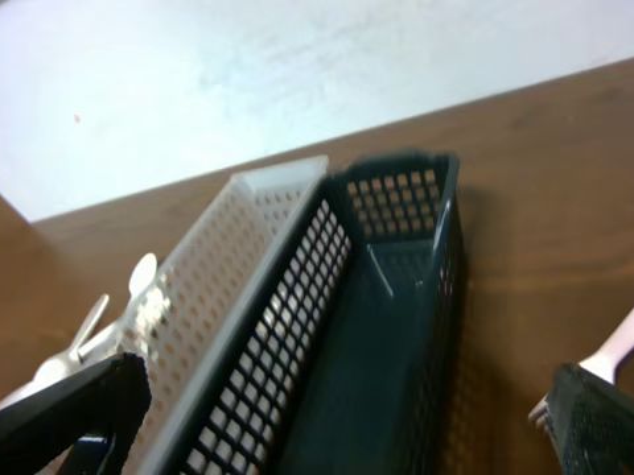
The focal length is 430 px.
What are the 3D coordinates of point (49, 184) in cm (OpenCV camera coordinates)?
(-55.0, -11.0, 91.5)

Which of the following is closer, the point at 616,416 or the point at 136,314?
the point at 616,416

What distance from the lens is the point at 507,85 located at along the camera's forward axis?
0.533 meters

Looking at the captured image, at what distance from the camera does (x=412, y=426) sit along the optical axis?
20.0cm

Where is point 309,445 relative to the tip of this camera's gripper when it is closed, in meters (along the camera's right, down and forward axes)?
(-0.011, 0.104, 0.191)

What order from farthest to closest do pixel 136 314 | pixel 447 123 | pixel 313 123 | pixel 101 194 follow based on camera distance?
pixel 101 194, pixel 313 123, pixel 447 123, pixel 136 314

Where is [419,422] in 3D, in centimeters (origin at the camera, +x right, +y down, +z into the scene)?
(5.3, 9.7, 22.0)

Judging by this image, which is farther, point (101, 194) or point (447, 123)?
point (101, 194)

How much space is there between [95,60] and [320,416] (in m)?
0.642

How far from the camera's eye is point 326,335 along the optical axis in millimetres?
349

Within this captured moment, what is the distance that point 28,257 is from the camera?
824 mm

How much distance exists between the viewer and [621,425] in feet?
0.221

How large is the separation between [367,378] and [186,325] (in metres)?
0.173

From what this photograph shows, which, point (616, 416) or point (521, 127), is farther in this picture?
point (521, 127)

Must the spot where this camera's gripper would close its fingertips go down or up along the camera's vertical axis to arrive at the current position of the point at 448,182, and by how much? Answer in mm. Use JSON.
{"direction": "up", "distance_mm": 73}

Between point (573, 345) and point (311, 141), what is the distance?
1.632ft

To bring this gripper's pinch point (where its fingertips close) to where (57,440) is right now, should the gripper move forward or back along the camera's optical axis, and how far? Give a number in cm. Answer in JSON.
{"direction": "back", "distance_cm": 2.3}

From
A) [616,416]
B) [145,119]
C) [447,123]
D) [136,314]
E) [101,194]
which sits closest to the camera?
[616,416]

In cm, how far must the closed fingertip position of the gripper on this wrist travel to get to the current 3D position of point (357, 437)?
20.6

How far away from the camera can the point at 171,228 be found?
651mm

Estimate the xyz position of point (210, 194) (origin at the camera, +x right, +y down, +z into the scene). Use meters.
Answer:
(-0.166, -0.068, 0.687)

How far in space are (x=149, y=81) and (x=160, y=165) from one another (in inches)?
6.57

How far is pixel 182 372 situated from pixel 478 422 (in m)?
0.247

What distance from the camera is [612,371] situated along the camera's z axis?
236mm

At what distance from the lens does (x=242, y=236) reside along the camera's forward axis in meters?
0.460

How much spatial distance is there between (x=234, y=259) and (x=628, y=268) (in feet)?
1.124

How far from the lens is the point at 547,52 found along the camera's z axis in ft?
1.622
